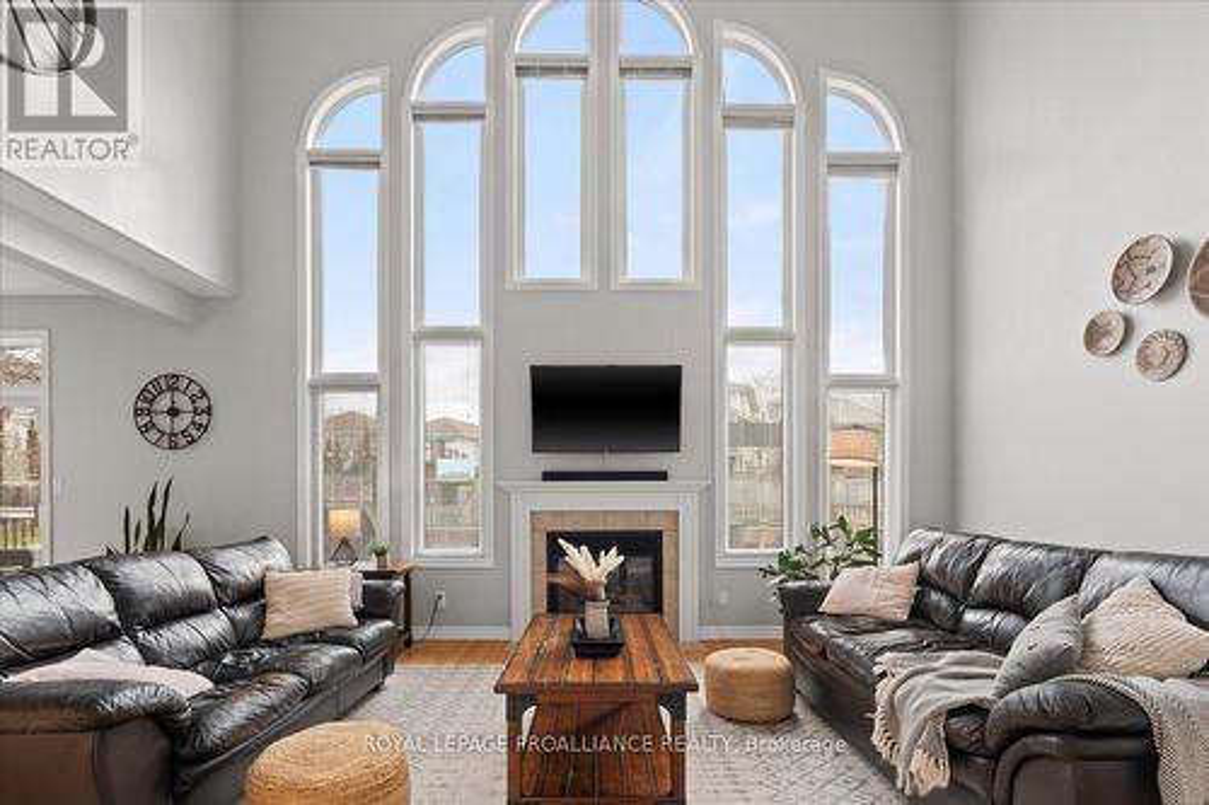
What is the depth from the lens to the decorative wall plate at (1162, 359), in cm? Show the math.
Edge pixels: (1134, 354), (1188, 354)
True size across the line of sight ~ 27.0 cm
Size in the image = 1188 - 1134 = 54 px
Focal length ~ 760 px
Depth = focal length * true size / size in the image = 760 * 27.0 / 54 = 380.0 cm
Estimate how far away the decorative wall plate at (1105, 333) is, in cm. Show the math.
Edge pixels: (1106, 309), (1106, 357)
True size across the line of sight ~ 26.4 cm
Size in the image = 357 - 309 = 48 px
Depth = focal length * true size / size in the image = 760 * 26.4 / 48 = 418.0 cm
